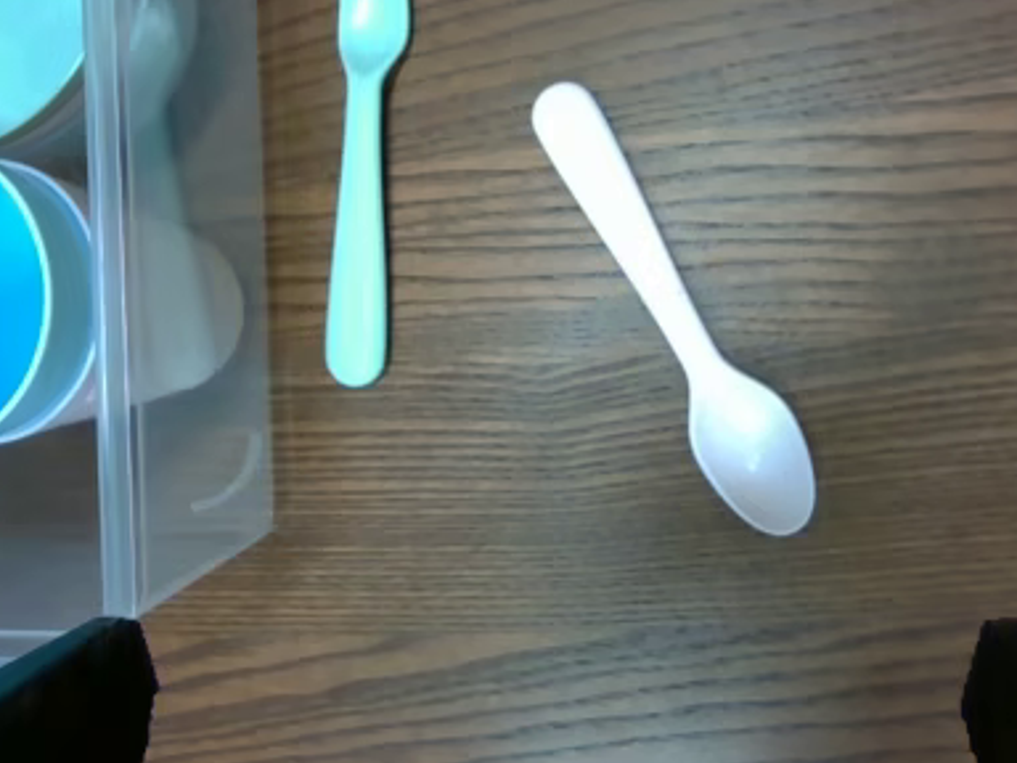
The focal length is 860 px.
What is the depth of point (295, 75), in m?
0.303
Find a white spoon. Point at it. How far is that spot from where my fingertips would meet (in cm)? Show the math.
Where the fingertips would meet: pixel (543, 670), depth: about 9.5 cm
White spoon: pixel (745, 433), depth: about 26.7 cm
Forward = object depth - fingertip depth = 26.7 - 9.5 = 17.2 cm
Right of the fingertips: about 6.2 cm
Down from the fingertips: about -1.0 cm
Distance = sqrt(forward^2 + right^2 + down^2) = sqrt(17.2^2 + 6.2^2 + (-1.0)^2) = 18.3 cm
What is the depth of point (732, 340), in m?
0.277
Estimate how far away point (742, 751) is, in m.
0.281
